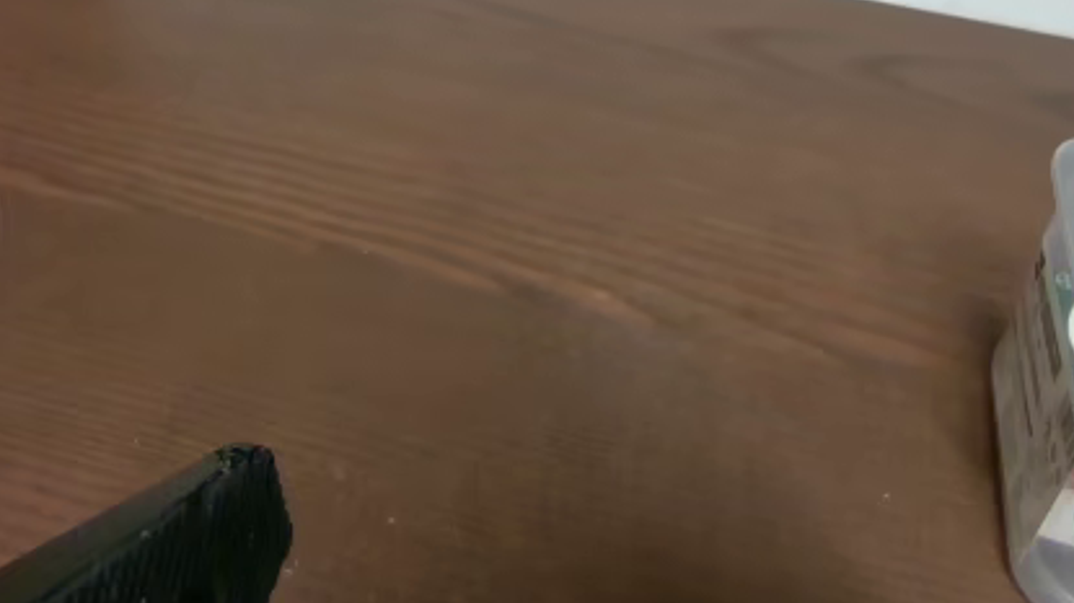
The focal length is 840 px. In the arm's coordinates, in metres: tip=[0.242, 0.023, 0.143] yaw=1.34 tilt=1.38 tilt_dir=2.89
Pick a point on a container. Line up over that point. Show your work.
Container: at (1072, 273)
Where the gripper would land: below the image
Offset right in the image ≈ 0.126 m
Offset up in the image ≈ 0.118 m
Image right, in the arm's axes = (cos(yaw), sin(yaw)) = (cos(1.34), sin(1.34)) = (0.229, 0.973)
Image up, in the arm's axes = (-sin(yaw), cos(yaw)) = (-0.973, 0.229)
Move = offset right × image right + offset up × image up = 0.126 × (0.229, 0.973) + 0.118 × (-0.973, 0.229) = (-0.086, 0.150) m
Goal = tip + move = (0.242, 0.023) + (-0.086, 0.150) = (0.156, 0.173) m
Length of the move = √((-0.086)² + 0.150²) = 0.173 m
Lined up already (within 0.02 m)? 0.173 ≥ 0.02, so no
